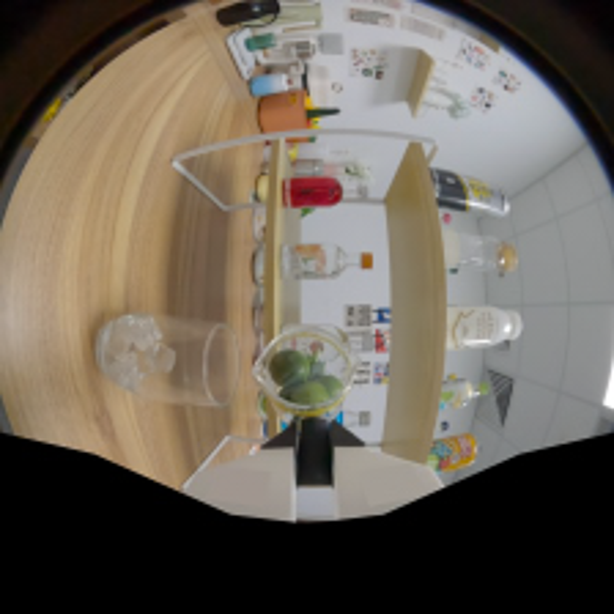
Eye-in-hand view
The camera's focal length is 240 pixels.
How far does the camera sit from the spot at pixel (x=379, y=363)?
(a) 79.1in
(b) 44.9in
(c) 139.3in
a
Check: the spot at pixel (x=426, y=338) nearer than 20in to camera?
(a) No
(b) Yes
b
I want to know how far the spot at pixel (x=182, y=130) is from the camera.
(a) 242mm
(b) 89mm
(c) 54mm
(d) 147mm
a
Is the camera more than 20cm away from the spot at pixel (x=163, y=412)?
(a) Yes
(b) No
a
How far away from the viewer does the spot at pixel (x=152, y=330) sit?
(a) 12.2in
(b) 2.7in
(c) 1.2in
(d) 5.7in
d
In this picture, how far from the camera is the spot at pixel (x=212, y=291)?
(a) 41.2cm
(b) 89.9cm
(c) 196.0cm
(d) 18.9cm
a
